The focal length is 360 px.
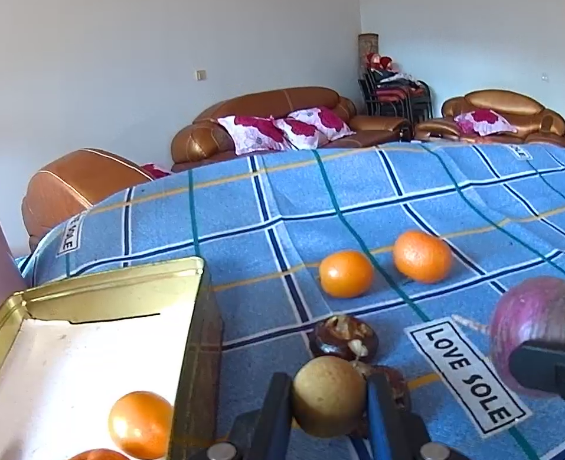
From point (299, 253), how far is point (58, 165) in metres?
1.293

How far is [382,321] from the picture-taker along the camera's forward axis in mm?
232

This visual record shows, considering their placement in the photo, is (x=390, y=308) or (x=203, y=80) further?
(x=203, y=80)

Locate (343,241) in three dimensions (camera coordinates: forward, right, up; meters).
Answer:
(0.337, 0.057, -0.011)

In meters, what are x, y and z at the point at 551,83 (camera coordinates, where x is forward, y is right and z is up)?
(2.935, 2.823, 1.789)

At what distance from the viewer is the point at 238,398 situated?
0.625 ft

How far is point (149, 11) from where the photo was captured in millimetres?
2229

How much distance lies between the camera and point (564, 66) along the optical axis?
2.759 meters

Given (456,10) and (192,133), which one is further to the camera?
(456,10)

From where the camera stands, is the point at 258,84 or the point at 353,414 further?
the point at 258,84

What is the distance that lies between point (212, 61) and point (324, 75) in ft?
4.814

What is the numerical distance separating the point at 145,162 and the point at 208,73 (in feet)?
2.955

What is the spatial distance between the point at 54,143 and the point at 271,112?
1718 mm

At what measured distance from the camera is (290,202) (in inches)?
15.53

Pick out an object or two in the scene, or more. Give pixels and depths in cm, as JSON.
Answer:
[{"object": "small tan round fruit", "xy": [329, 404], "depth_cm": 9.7}, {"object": "gold tin box", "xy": [115, 279], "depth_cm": 25.3}]

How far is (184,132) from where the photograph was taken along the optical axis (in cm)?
258.8

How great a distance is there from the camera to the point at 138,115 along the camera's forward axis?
241.3 cm

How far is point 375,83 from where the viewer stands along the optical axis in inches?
148.71
